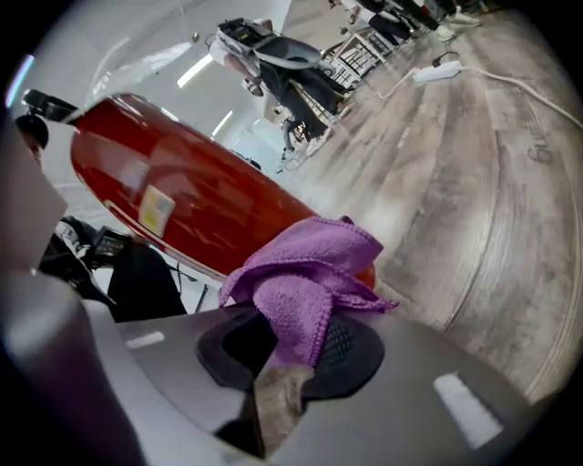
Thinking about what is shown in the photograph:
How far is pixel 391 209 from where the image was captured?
0.199 metres

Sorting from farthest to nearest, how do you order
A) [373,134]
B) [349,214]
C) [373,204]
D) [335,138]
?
[335,138] > [373,134] > [349,214] > [373,204]

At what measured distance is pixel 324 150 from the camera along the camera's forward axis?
0.766 metres

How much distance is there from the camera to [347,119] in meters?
0.772

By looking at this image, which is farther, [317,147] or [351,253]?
[317,147]

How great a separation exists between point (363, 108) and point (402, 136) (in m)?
0.672

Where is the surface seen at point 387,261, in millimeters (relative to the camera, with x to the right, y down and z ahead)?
(125, 43, 163)

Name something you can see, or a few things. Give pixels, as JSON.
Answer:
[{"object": "purple cloth", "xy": [305, 274]}]

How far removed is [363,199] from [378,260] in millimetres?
145

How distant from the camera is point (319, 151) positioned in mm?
886

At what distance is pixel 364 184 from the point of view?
293 mm

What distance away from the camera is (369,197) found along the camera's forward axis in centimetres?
26.0

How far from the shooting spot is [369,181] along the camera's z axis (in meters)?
0.282

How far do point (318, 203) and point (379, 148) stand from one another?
9.63 inches

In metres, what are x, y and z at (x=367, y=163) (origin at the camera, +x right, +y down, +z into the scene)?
(0.194, -0.178, 0.323)

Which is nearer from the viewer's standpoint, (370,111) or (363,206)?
(363,206)

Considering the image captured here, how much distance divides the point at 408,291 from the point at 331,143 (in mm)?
878

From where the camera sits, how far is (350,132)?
576 millimetres
